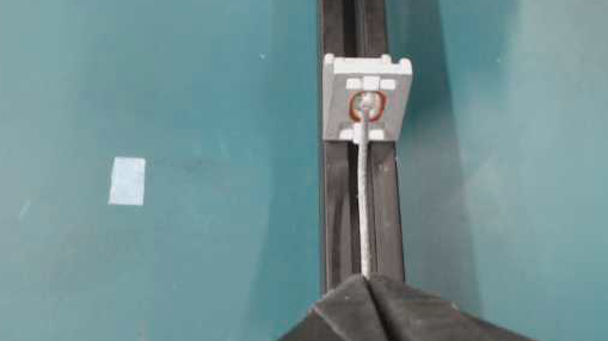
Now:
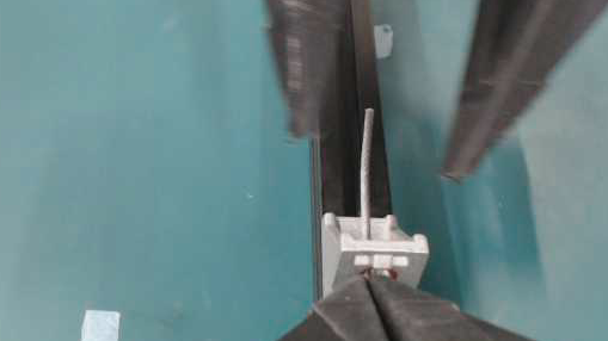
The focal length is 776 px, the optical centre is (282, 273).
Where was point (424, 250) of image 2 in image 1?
[409, 71]
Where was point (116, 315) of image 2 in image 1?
[142, 161]
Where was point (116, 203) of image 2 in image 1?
[138, 63]
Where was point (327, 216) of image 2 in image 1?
[327, 56]
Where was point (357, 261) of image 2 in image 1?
[349, 84]
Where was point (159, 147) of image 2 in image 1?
[176, 11]
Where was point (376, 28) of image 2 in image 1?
out of view
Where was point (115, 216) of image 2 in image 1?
[137, 75]
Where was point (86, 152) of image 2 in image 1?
[109, 18]
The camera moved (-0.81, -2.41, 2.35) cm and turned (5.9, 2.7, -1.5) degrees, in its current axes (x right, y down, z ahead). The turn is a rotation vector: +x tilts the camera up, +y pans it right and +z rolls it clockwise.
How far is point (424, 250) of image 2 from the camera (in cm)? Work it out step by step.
Match in image 1: (409, 71)
Lens distortion: small
Without the rotation = (409, 71) rotated by (-5.9, -2.7, 1.5) degrees = (374, 158)
Disparity in y = 158 - 250 = -92 px
Pixels from centre = 158 - 273 = -115 px
Depth = (focal length · move down - pixels from centre · move ahead) / disparity = (776 · (-2.41) - (-115) · 2.35) / (-92) = (-1870.16 - (-270.25)) / (-92) = -1599.91 / (-92) = 17.4 cm
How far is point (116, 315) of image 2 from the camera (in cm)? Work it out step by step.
Match in image 1: (142, 161)
Lens distortion: small
Without the rotation = (142, 161) rotated by (-5.9, -2.7, 1.5) degrees = (107, 237)
Disparity in y = 237 - 315 = -78 px
Pixels from centre = 237 - 273 = -36 px
Depth = (focal length · move down - pixels from centre · move ahead) / disparity = (776 · (-2.41) - (-36) · 2.35) / (-78) = (-1870.16 - (-84.6)) / (-78) = -1785.56 / (-78) = 22.9 cm
